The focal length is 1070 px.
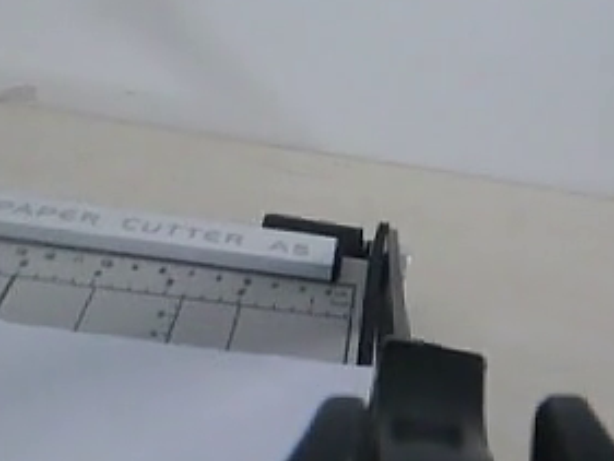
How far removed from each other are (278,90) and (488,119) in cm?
10.8

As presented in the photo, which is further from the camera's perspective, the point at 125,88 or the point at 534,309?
the point at 125,88

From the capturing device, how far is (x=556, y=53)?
517 millimetres

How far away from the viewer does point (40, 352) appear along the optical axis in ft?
1.234

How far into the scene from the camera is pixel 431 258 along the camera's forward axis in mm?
508

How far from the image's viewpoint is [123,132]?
58.3cm

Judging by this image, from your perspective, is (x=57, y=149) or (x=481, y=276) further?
(x=57, y=149)

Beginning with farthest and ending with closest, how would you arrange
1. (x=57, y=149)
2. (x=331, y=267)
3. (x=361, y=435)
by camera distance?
1. (x=57, y=149)
2. (x=331, y=267)
3. (x=361, y=435)

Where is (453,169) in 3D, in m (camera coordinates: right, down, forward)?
(0.077, -0.032, 0.564)

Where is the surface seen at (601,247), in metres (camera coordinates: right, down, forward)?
(0.148, 0.009, 0.529)

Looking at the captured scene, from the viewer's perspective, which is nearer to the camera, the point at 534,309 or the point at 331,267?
the point at 331,267

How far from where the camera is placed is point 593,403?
1.410ft

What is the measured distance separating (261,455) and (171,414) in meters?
0.034

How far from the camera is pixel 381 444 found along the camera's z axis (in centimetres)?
10.3

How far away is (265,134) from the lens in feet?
1.868

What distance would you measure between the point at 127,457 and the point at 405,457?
24.9 centimetres

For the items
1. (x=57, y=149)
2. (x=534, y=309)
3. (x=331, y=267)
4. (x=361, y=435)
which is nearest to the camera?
(x=361, y=435)

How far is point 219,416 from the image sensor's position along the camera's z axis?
1.163ft

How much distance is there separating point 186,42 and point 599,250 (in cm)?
23.1

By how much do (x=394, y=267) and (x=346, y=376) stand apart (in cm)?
7.0

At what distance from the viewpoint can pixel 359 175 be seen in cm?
56.9

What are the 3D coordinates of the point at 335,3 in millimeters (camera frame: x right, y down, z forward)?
(14, -110, 520)

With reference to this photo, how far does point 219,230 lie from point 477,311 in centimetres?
12.3
